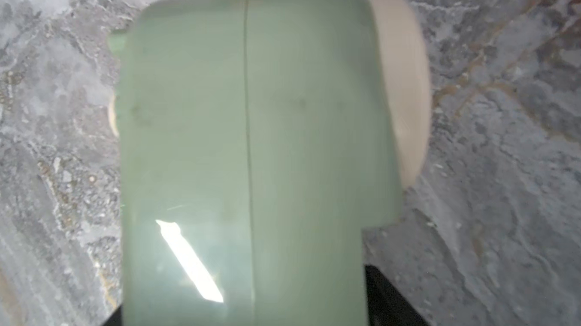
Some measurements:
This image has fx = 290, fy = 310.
The sideways correction needed to align the end effector with the green pencil sharpener at pixel (249, 136) is 0.4 cm to the left.
